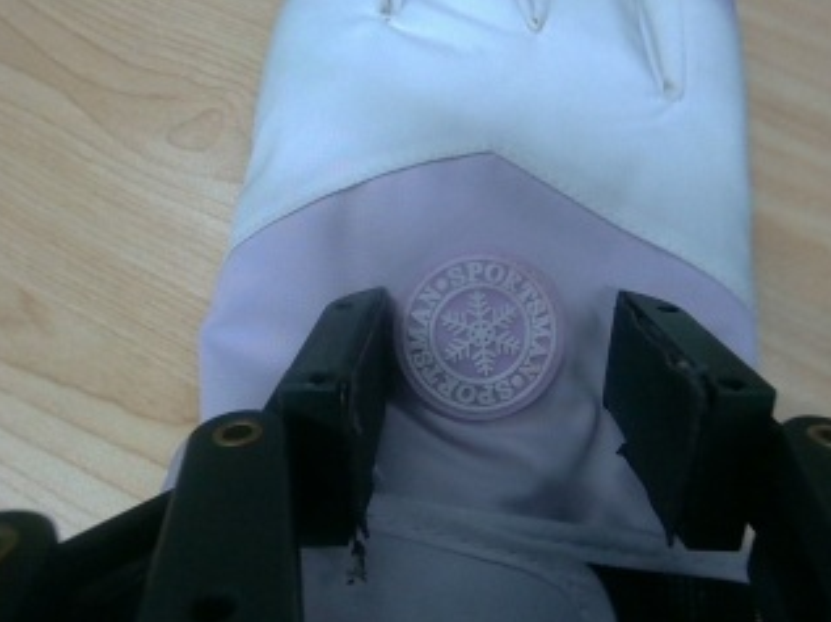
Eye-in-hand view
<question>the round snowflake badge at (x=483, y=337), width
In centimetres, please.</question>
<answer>Something like 2.6 centimetres.</answer>
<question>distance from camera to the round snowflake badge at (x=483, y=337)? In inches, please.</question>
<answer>It's roughly 3.8 inches from the lens.</answer>
